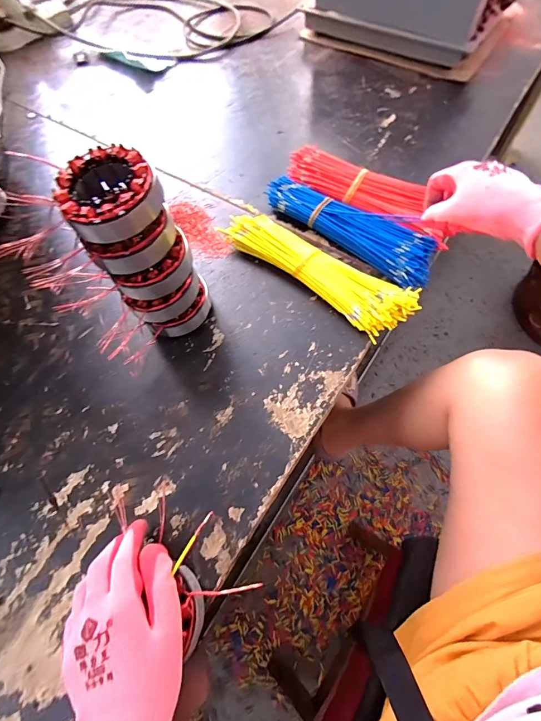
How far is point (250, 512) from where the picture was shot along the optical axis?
36.1cm

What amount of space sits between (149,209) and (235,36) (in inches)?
26.03

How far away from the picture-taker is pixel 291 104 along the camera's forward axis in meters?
0.64

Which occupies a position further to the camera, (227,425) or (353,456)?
(353,456)

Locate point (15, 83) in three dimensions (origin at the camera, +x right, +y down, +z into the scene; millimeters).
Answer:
(-494, -538, 707)

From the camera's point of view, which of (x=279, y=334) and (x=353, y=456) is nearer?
(x=279, y=334)

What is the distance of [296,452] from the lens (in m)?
0.38

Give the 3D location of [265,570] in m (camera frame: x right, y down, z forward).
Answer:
(-0.010, 0.483, 0.828)

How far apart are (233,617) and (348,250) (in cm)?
80.1

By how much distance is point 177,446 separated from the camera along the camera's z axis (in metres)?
0.40

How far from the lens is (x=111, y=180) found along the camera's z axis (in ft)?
1.10

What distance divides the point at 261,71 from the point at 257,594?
108.6 cm

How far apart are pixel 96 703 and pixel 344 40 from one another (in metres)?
1.01

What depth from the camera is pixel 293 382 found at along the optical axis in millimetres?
418

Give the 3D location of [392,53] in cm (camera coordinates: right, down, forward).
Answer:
(22.9, -57.4, 67.3)

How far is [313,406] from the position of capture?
1.322 ft

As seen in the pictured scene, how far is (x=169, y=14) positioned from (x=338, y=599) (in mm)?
1339

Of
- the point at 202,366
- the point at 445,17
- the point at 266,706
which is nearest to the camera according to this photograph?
the point at 202,366

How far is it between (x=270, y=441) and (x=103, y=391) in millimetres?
214

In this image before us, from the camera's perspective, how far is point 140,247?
0.33m

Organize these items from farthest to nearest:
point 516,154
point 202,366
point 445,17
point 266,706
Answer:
1. point 516,154
2. point 266,706
3. point 445,17
4. point 202,366

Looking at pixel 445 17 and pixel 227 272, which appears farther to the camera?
pixel 445 17

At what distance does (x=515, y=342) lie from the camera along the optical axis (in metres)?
1.02
